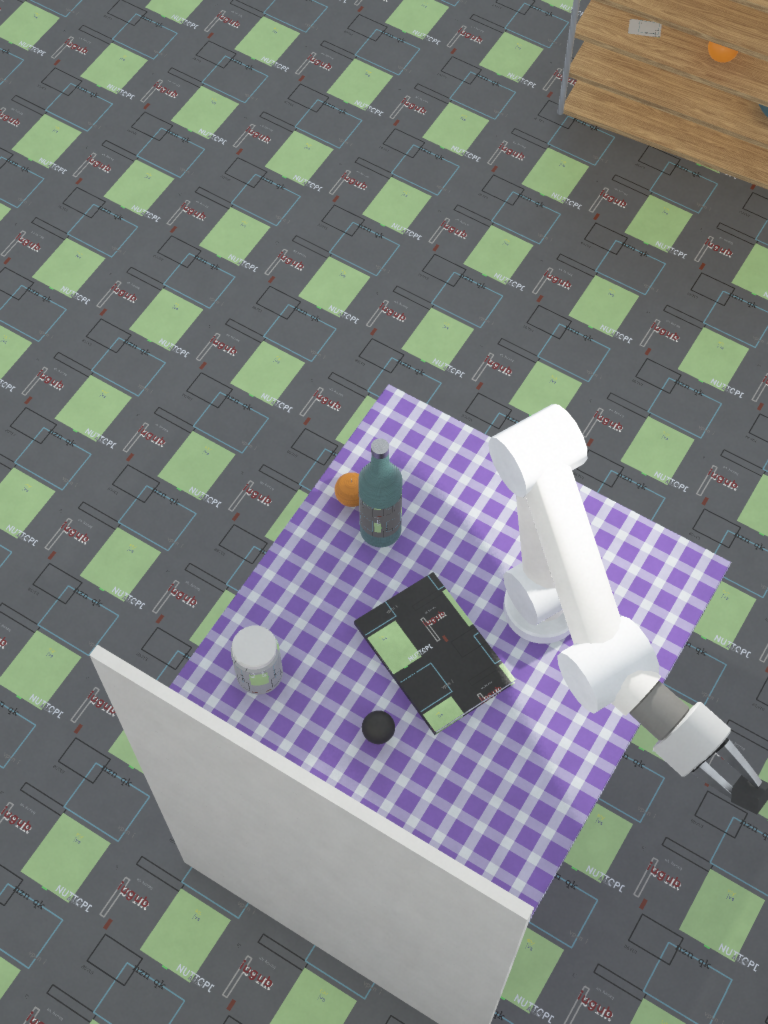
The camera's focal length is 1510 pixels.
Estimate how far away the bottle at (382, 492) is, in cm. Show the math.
Actual size ≈ 7.2 cm
Edges: (359, 492), (401, 492)
Apparent size = 401 - 359 = 42 px
Depth = focal length × actual size / apparent size = 1510 × 7.2 / 42 = 258.9 cm
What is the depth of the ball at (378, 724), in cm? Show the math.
Actual size ≈ 5.5 cm
Edges: (378, 710), (378, 743)
Apparent size = 743 - 710 = 33 px
Depth = focal length × actual size / apparent size = 1510 × 5.5 / 33 = 251.7 cm
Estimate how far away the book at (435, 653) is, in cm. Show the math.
Actual size ≈ 24.9 cm
Edges: (394, 596), (475, 708)
Apparent size = √((475 - 394)² + (708 - 596)²) = 138 px
Depth = focal length × actual size / apparent size = 1510 × 24.9 / 138 = 272.5 cm
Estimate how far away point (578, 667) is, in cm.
222.8
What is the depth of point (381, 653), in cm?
263.2
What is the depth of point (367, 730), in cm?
253.6
